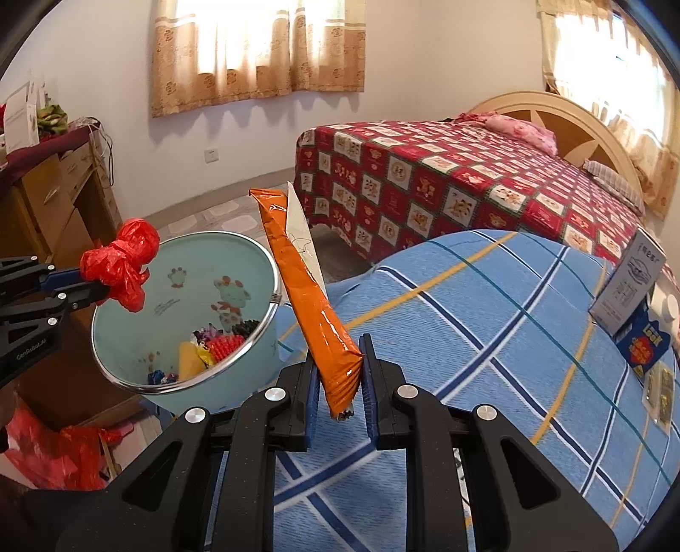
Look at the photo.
viewer distance to the point at <536, 306> (inches)	8.2
viewer distance to the point at <188, 274> (inches)	12.8
viewer distance to the point at <420, 300> (inches)	8.2
viewer distance to the point at <539, 147> (inches)	49.7
viewer distance to the point at <241, 175> (inches)	64.2
viewer distance to the point at <548, 176> (inches)	28.3
distance camera to the point at <137, 204> (inches)	48.5
estimated 3D distance, the point at <536, 306> to the point at <420, 300> (inches)	5.3
